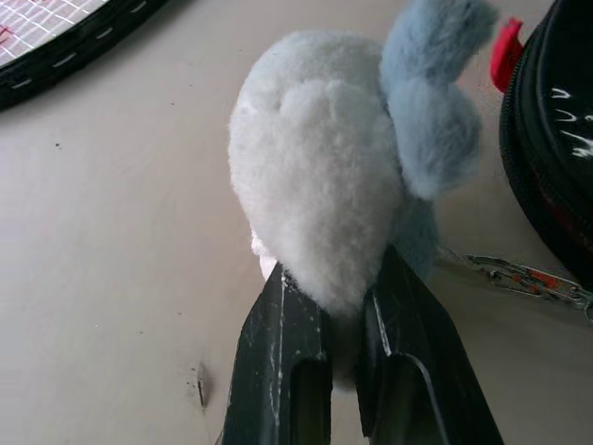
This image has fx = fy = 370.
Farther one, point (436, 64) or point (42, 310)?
point (42, 310)
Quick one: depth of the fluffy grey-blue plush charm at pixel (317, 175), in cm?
about 6.6 centimeters
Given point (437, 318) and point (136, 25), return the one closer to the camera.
point (437, 318)
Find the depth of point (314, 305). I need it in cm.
about 6.3 centimeters
